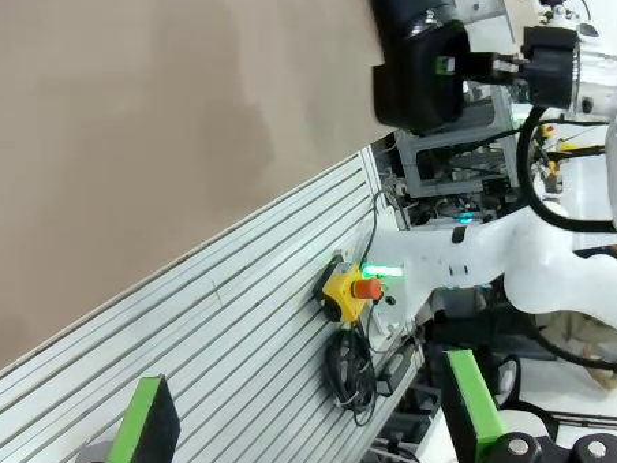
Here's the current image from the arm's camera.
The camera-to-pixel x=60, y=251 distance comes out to 357 mm.
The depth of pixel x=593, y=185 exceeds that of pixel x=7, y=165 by 2185 mm.
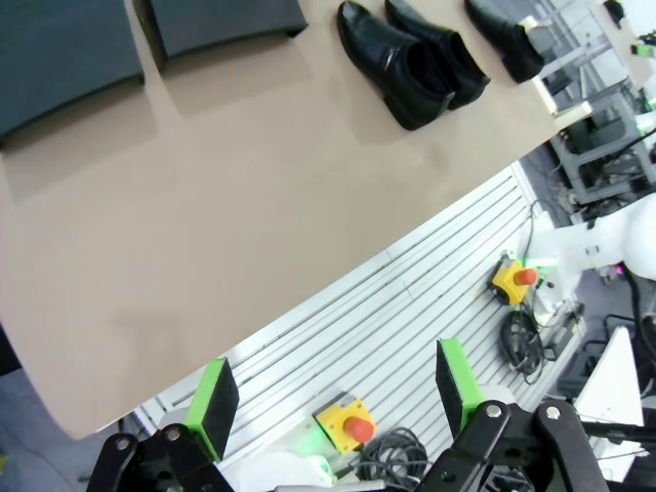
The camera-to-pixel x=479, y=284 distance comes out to 794 mm.
